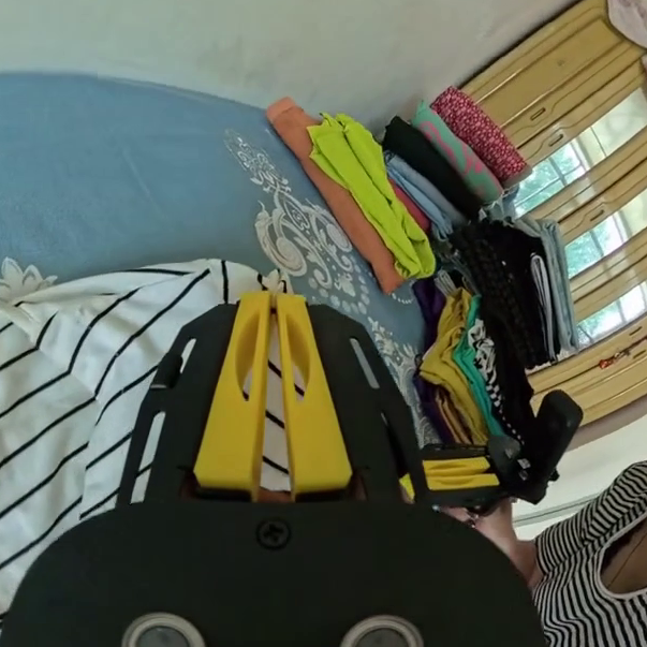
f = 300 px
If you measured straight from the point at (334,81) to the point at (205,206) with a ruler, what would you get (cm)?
63.6 cm
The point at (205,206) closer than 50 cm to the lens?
Yes
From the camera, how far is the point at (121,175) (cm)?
24.0 cm
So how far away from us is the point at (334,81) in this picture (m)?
0.656 m
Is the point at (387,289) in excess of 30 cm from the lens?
Yes
